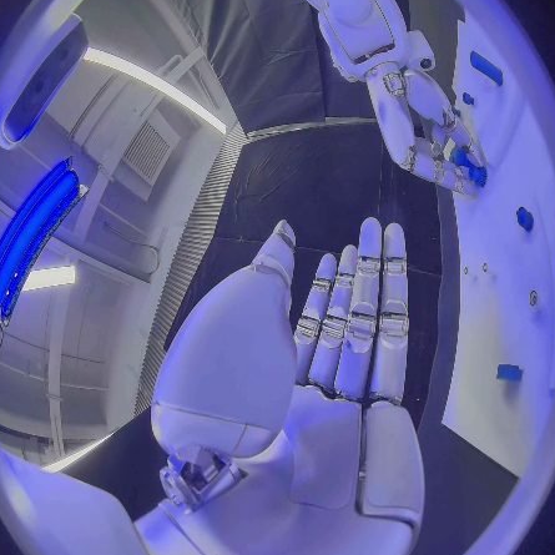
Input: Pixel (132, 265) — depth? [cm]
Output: 129.9 cm
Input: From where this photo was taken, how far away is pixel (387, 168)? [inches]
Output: 28.8 in
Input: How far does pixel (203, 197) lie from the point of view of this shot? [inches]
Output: 53.0 in
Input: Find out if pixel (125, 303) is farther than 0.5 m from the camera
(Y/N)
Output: Y
